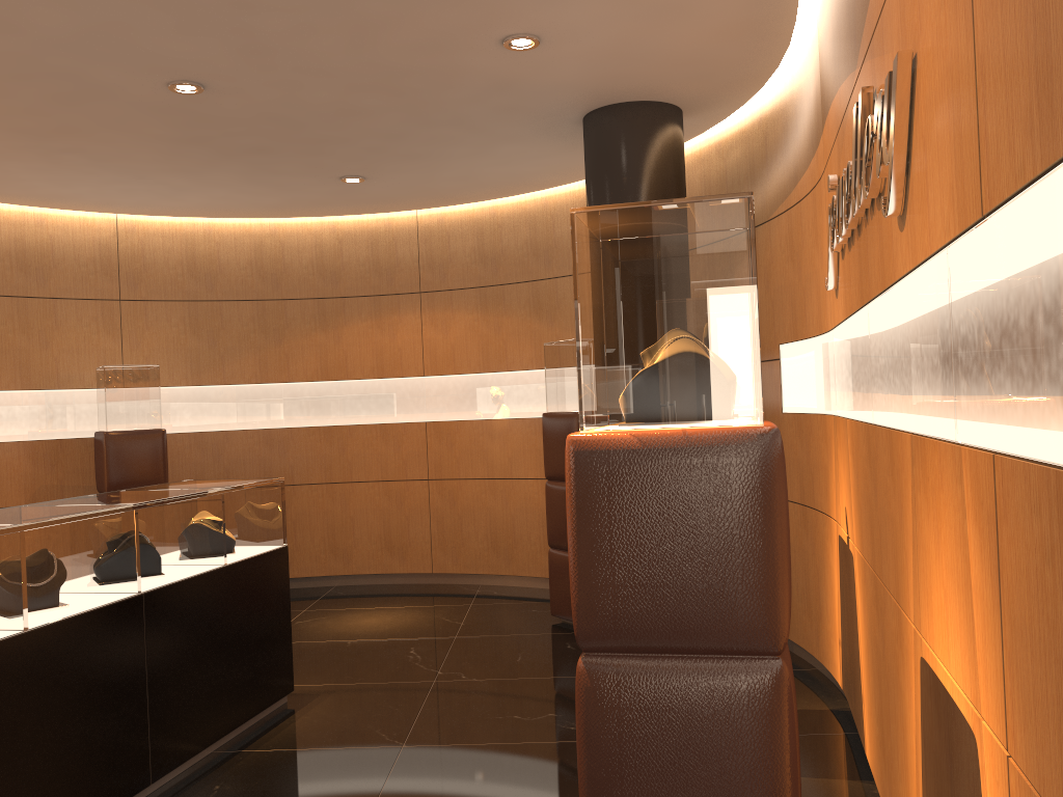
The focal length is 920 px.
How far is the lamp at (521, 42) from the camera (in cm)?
442.3
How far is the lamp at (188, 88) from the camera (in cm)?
483.0
